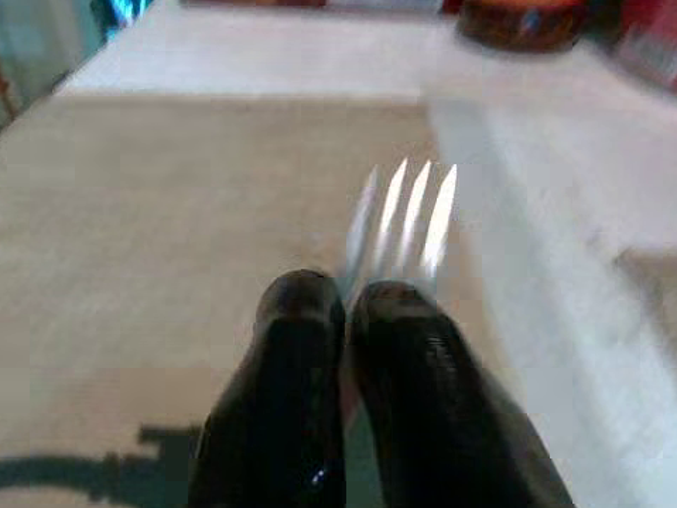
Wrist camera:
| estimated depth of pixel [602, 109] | 23.6 cm |
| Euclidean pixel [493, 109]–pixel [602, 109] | 4.5 cm |
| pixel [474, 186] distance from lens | 18.6 cm |
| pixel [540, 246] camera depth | 16.2 cm |
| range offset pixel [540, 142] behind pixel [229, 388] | 13.7 cm |
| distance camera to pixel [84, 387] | 11.9 cm |
